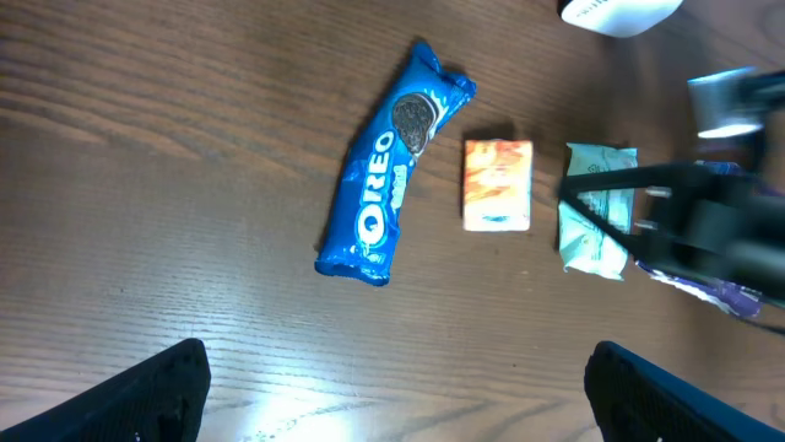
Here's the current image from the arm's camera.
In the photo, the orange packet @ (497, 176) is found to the right of the gripper.
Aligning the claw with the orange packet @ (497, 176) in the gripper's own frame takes 84 mm right and 39 mm down.
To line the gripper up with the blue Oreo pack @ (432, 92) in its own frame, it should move 28 mm right and 27 mm up.
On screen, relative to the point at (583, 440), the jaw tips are higher.
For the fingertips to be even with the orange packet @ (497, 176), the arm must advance 244 mm.
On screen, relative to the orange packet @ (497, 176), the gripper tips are lower.
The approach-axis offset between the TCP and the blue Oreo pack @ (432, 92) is 244 mm.
